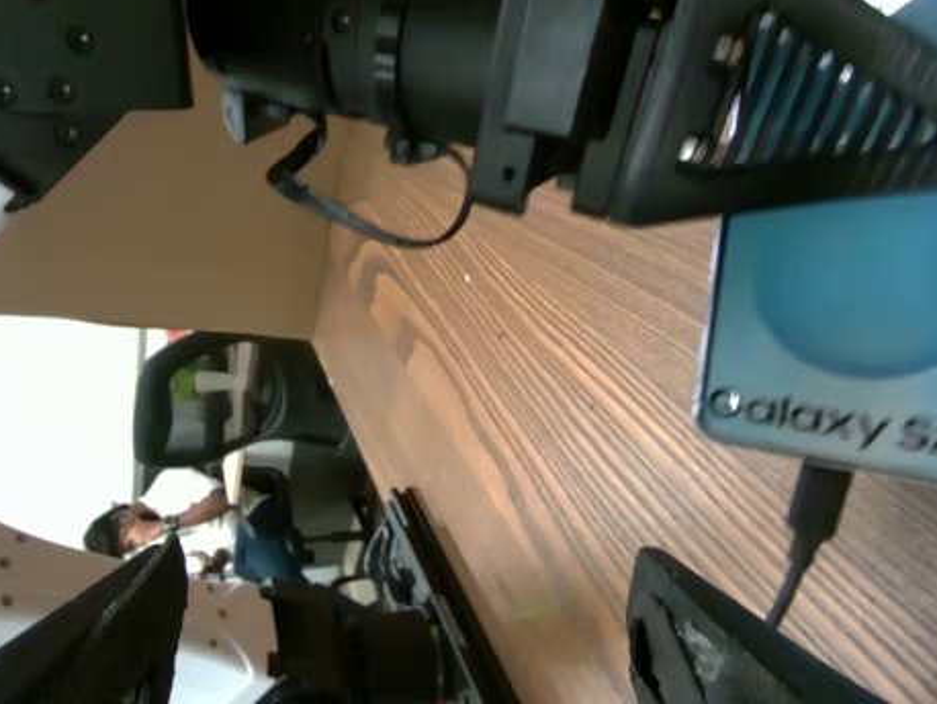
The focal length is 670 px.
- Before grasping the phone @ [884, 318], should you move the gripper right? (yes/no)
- yes
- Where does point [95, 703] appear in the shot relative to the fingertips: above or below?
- below
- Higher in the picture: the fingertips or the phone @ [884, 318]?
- the phone @ [884, 318]
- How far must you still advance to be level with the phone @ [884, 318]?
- 7.0 cm
